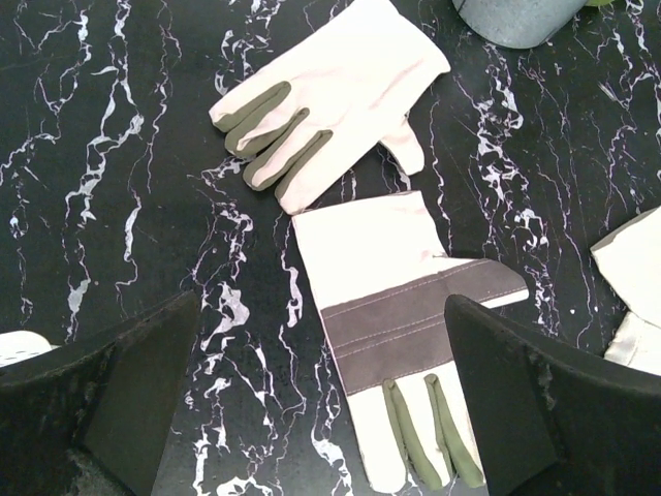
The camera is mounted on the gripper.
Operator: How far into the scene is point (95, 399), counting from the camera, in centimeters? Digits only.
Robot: 8.5
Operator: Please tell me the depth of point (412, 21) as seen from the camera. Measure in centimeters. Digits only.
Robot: 45.3
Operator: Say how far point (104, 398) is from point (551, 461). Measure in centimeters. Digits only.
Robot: 9.5
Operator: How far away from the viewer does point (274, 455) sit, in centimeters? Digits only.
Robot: 32.1
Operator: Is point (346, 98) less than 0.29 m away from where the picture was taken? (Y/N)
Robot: N
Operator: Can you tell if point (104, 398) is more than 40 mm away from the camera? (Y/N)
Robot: Y
